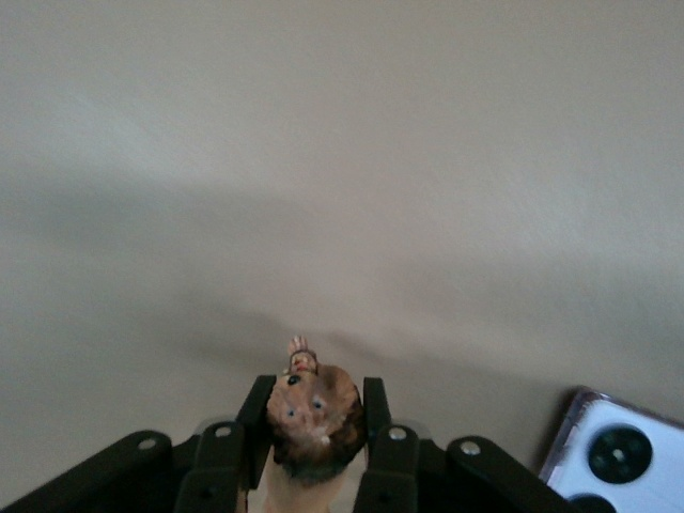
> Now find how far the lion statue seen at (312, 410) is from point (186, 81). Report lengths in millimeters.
178 mm or so.
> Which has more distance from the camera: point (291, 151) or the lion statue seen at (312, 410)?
My answer is point (291, 151).
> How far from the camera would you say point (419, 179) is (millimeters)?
Maybe 210 mm.
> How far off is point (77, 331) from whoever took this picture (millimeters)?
Looks like 229 mm.
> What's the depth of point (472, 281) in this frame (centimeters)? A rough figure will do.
Its depth is about 21 cm.
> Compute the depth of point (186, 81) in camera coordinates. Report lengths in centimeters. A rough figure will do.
The depth is 21 cm.
